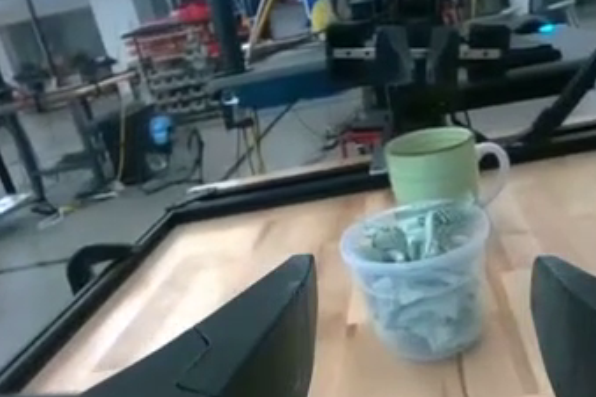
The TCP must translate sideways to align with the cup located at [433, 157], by 33 mm to the right.
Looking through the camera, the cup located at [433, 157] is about 432 mm away.
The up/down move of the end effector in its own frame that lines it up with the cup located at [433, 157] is 72 mm down.
